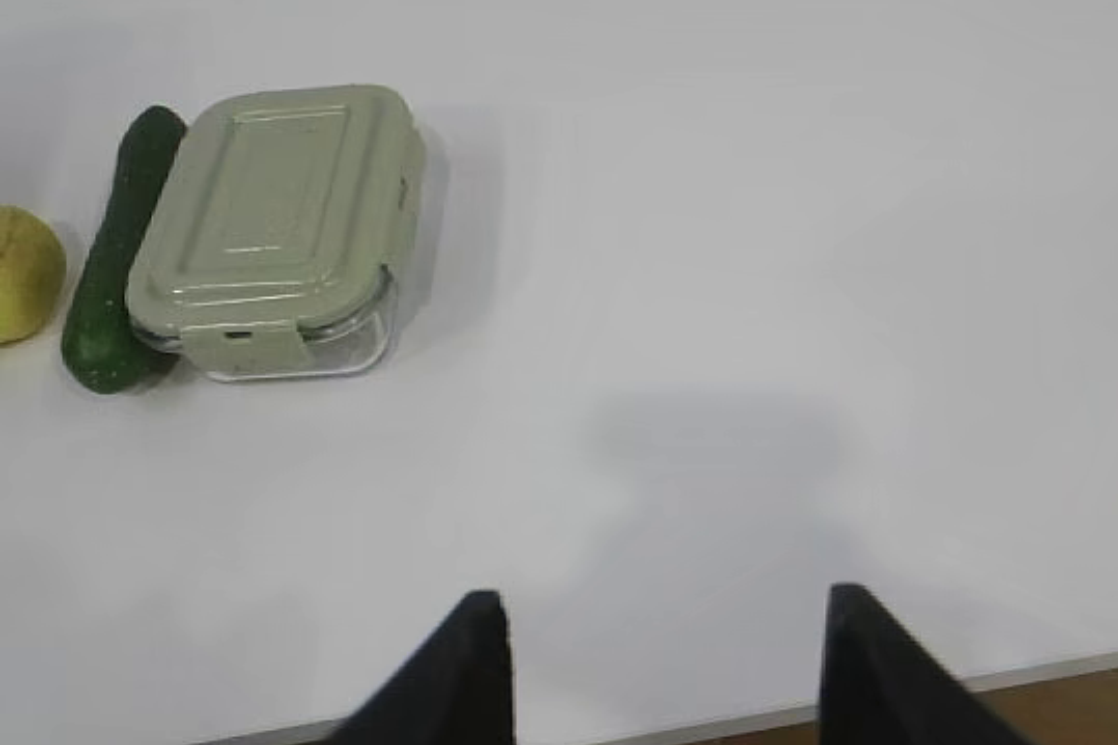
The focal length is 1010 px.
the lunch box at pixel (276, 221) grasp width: 109 millimeters
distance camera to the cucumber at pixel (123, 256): 435 millimeters
